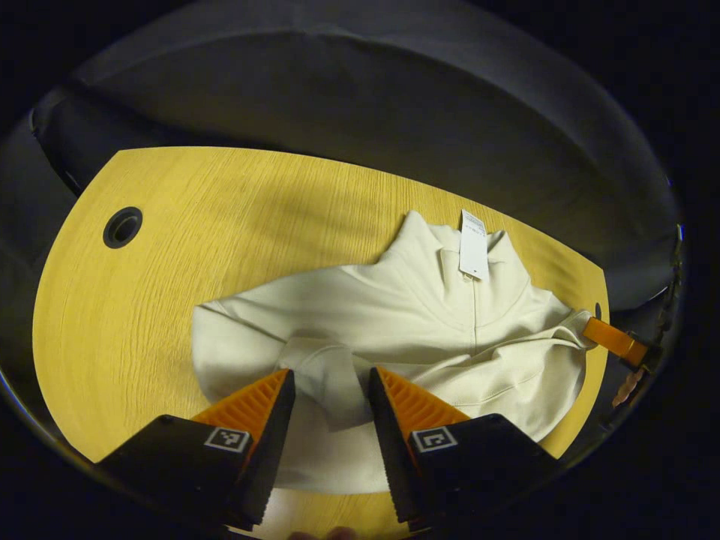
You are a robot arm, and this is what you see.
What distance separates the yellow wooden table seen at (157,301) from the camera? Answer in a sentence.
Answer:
I'd estimate 141 millimeters.
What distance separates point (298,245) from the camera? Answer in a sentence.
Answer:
I'd estimate 184 millimeters.
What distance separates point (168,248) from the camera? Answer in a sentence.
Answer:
I'd estimate 155 millimeters.
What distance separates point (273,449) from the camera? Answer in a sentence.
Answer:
I'd estimate 66 millimeters.
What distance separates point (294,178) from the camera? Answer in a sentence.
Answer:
I'd estimate 202 millimeters.
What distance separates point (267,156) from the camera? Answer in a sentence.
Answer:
I'd estimate 202 millimeters.
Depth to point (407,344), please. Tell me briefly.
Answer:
Roughly 168 millimeters.
